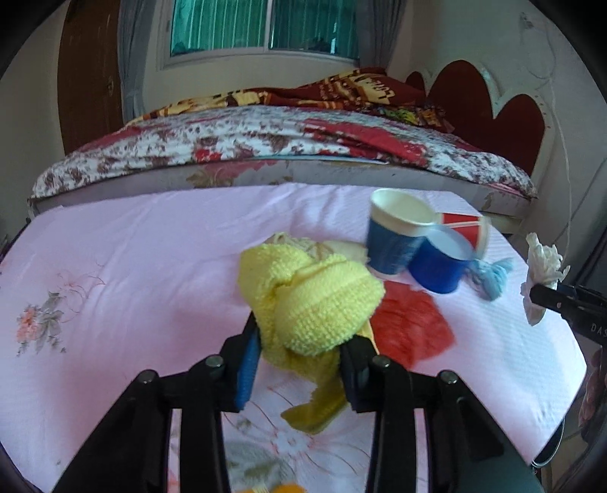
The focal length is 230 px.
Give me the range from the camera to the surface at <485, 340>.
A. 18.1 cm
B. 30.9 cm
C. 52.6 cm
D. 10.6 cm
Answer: A
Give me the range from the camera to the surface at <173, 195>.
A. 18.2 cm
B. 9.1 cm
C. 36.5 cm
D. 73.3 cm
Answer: C
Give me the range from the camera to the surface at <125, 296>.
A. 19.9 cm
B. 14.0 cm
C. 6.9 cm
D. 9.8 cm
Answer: A
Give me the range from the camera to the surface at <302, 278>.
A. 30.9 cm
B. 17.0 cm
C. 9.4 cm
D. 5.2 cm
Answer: C
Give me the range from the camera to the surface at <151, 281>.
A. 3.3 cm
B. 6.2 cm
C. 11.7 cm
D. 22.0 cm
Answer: D
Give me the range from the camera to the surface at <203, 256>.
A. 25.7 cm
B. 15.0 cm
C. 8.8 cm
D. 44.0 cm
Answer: A
